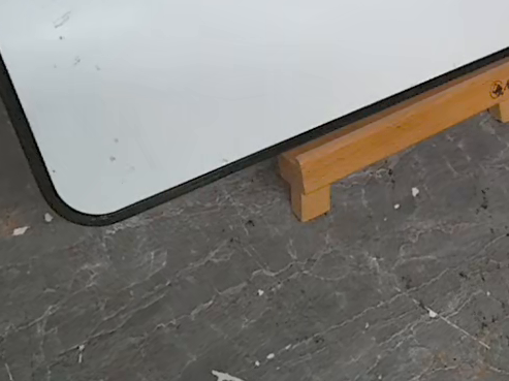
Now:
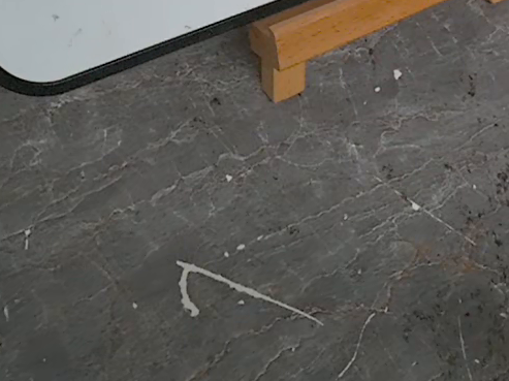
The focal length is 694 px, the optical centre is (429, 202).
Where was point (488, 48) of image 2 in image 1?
[500, 163]
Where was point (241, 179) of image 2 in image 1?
[271, 293]
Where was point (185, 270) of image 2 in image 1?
[219, 378]
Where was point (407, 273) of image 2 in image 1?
[425, 377]
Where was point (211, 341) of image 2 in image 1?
out of view
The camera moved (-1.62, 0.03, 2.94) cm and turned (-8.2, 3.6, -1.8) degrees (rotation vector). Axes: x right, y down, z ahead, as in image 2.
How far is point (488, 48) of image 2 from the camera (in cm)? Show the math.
In image 1: (500, 163)
Lens distortion: small, but non-square pixels can throw off triangulation
Estimated depth ≈ 42.1 cm
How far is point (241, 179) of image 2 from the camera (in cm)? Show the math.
In image 1: (271, 293)
Lens distortion: small, but non-square pixels can throw off triangulation
Estimated depth ≈ 33.8 cm
